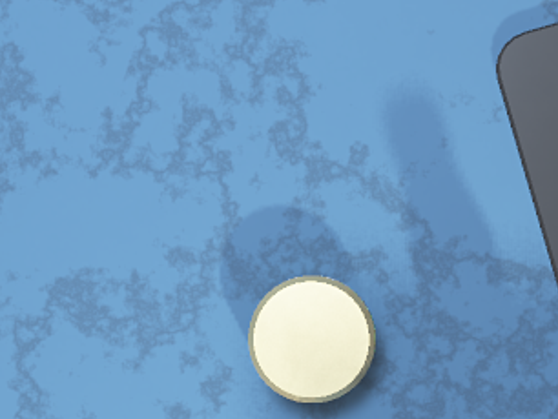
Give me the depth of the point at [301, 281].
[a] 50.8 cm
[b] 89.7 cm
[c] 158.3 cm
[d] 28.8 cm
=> [b]
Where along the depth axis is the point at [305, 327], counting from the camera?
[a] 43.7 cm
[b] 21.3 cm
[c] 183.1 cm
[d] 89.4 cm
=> [d]
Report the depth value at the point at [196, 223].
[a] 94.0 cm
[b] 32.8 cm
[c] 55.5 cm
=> [a]
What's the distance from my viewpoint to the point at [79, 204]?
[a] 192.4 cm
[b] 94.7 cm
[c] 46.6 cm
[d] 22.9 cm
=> [b]
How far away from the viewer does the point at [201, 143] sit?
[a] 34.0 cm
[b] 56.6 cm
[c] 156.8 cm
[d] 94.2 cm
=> [d]
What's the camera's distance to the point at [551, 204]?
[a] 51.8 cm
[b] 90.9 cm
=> [b]
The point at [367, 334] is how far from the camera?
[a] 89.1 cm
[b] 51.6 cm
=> [a]
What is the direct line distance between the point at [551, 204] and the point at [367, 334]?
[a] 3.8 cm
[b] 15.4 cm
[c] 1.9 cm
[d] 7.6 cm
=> [b]
